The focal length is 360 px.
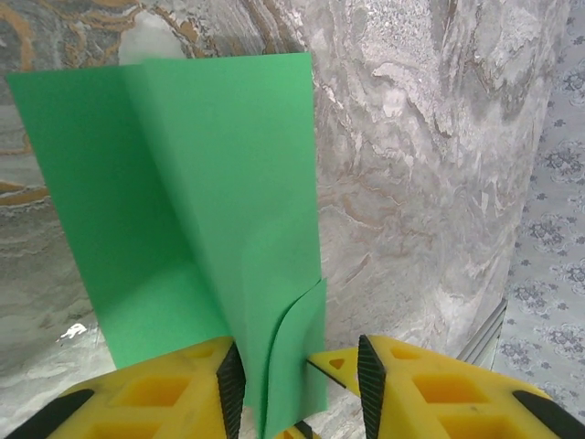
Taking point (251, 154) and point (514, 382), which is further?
point (251, 154)

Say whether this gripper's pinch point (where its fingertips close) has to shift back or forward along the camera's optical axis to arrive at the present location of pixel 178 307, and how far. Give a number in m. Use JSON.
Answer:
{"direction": "forward", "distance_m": 0.023}

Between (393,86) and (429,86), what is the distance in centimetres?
4.5

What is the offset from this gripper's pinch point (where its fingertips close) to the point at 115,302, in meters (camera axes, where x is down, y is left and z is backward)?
(-0.012, 0.053, -0.008)

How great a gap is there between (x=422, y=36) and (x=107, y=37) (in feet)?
0.564

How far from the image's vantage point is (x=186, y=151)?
10.4 cm

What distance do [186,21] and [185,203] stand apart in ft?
0.168

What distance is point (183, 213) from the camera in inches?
4.27

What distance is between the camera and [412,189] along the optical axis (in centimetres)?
23.4

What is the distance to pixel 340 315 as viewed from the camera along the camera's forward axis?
201 mm

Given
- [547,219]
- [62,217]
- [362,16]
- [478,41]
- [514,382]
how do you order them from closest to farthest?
[514,382]
[62,217]
[362,16]
[478,41]
[547,219]

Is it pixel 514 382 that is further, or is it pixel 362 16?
pixel 362 16

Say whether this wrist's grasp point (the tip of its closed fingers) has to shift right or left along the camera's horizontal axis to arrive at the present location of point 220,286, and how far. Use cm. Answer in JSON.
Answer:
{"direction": "left", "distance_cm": 2.8}

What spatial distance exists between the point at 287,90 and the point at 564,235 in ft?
1.991

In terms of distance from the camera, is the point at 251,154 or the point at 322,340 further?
the point at 322,340

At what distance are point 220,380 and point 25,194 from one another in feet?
0.199

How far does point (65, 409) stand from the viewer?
0.189 feet

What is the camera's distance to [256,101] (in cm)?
11.8

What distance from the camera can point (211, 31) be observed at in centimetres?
10.5

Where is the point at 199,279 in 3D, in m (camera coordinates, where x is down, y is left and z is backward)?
(0.020, 0.032, -0.119)

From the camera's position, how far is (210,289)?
12.3cm

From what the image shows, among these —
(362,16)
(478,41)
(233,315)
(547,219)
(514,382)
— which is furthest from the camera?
(547,219)

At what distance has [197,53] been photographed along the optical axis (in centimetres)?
10.3

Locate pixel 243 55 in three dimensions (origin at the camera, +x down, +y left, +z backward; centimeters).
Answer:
(-5.3, 1.7, -11.5)

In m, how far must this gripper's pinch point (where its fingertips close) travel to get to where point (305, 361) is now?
0.089

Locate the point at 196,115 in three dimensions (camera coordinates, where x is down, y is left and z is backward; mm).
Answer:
(-30, 29, -103)

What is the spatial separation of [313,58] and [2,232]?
0.375ft
